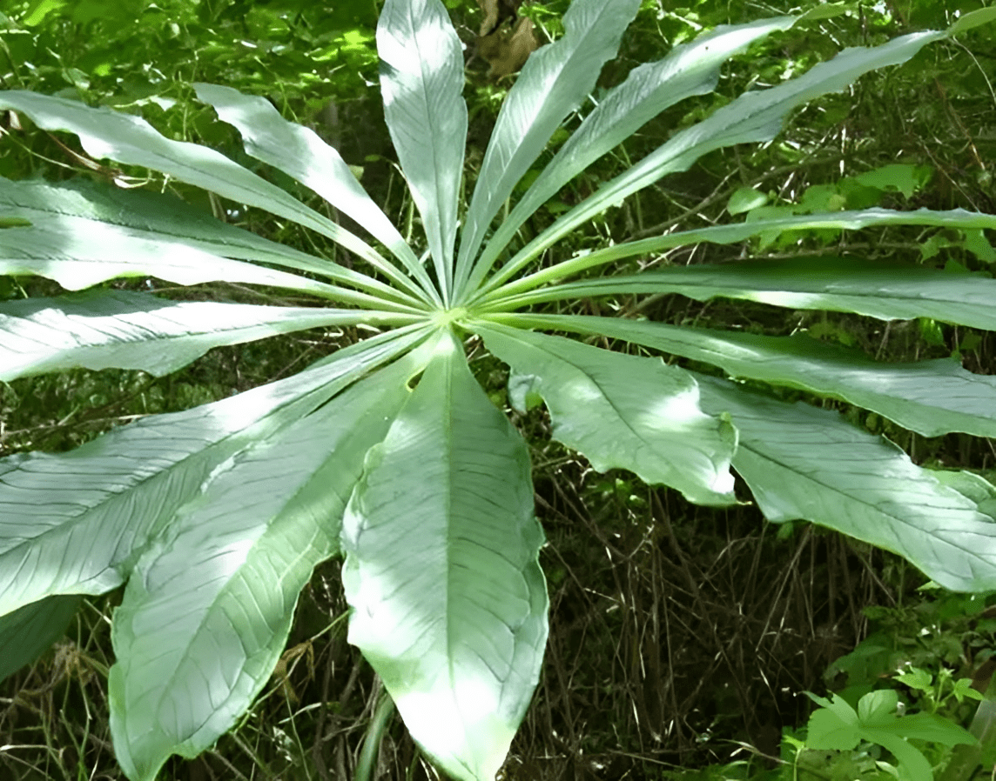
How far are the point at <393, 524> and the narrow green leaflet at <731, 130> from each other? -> 205 mm.
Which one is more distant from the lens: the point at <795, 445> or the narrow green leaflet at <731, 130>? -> The narrow green leaflet at <731, 130>.
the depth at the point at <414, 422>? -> 397 mm.
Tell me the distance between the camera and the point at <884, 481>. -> 371 mm.
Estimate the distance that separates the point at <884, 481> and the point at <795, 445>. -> 26 mm.
